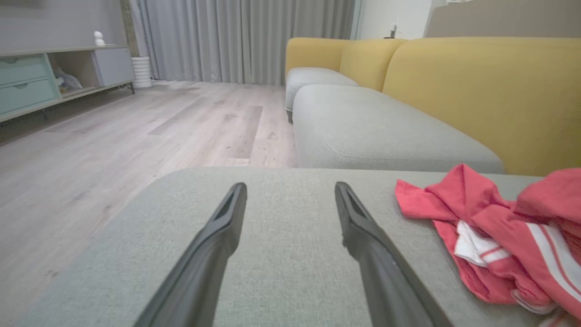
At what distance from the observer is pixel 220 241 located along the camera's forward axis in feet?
0.24

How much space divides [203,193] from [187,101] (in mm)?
2348

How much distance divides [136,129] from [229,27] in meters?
2.39

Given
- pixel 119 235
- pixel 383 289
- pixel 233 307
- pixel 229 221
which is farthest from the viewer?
pixel 119 235

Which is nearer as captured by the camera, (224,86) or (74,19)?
(74,19)

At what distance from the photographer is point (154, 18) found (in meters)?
3.03

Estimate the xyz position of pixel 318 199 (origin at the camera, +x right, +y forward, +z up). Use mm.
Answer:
(42, 336, -40)

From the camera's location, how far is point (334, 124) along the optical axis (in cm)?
75.5

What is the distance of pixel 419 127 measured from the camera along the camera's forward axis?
2.382 feet

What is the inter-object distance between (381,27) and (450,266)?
8.939ft

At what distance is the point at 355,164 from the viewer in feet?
1.92

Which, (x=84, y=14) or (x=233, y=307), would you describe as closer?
(x=233, y=307)

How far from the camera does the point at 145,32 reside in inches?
122.09

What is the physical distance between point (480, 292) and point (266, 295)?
201 mm

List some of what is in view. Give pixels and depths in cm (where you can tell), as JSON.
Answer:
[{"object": "garment", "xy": [499, 227], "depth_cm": 21.5}, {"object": "floor", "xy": [136, 126], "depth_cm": 161.3}, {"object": "backrest", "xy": [477, 91], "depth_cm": 79.0}, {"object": "cabinet", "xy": [27, 86]}]

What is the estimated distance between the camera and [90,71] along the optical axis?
6.275ft

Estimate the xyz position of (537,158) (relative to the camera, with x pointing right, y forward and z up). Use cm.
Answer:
(70.4, 59.6, 4.0)

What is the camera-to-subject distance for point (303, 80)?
1.76 m
